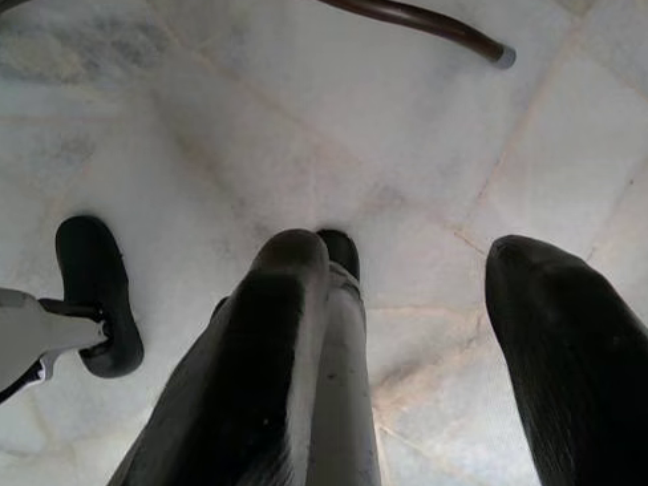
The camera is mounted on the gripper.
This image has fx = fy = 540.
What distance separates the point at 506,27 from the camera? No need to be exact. about 61cm
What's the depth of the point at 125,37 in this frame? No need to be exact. about 65cm
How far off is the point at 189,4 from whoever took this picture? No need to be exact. about 64cm
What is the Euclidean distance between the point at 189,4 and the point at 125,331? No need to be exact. about 40cm
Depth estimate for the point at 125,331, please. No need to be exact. about 65cm
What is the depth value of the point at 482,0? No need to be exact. about 61cm
